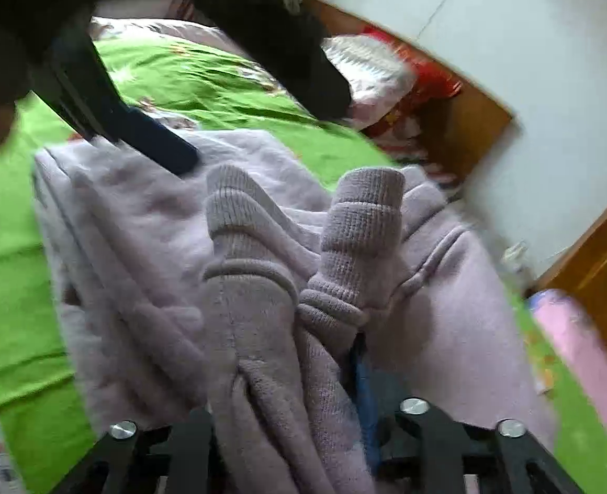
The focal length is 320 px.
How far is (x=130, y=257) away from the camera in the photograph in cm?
15.5

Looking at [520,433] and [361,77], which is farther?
[361,77]

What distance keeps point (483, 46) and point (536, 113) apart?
0.41m

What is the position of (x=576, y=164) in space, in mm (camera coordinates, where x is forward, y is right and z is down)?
(1028, 1220, -400)

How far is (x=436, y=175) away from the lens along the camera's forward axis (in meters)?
1.32

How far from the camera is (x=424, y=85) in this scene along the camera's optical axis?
3.998 ft

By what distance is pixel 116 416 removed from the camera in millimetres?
116

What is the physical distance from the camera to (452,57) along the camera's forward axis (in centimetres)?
128.1

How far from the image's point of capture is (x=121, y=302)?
13.9 centimetres

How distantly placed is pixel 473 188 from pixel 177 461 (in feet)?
5.36

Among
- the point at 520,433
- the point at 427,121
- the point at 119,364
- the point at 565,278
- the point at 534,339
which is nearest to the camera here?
the point at 520,433

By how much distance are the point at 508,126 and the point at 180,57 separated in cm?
141.6

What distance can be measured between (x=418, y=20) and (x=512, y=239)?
1234mm

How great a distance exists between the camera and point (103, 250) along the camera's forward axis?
5.92 inches

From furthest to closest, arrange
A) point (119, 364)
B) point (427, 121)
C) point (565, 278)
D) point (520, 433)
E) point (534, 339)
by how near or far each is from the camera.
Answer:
point (427, 121) → point (565, 278) → point (534, 339) → point (119, 364) → point (520, 433)

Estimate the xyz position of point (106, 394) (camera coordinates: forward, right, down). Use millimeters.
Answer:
(121, -95, 69)

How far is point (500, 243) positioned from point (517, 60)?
896 mm

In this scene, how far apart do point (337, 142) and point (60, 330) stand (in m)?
0.43

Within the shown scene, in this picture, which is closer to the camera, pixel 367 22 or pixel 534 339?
pixel 534 339

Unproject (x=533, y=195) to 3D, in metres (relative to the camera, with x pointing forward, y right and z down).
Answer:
(1.209, 1.065, -0.260)

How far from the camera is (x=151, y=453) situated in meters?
0.06

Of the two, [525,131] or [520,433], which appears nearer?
[520,433]

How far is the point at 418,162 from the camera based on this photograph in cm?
131.6
